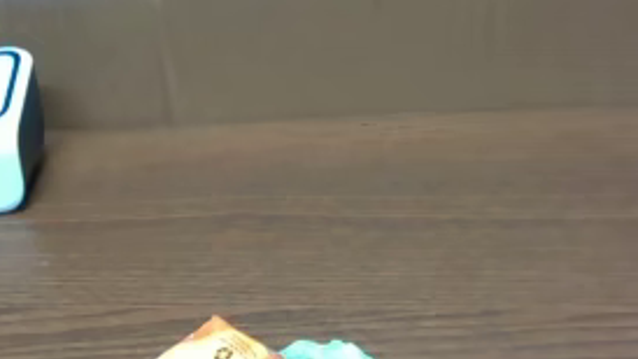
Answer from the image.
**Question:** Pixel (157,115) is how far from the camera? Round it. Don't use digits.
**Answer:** Sixty-five centimetres.

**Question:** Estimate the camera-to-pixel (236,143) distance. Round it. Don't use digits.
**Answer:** Sixty-one centimetres.

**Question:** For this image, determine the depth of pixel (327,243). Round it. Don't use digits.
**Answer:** Forty-seven centimetres.

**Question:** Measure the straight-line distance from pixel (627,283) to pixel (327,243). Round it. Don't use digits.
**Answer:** Sixteen centimetres.

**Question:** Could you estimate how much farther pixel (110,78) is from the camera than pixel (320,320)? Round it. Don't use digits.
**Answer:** Twenty-two centimetres.

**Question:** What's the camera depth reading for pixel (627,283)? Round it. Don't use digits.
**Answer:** Forty-three centimetres.

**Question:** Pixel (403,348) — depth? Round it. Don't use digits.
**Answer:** Thirty-nine centimetres.

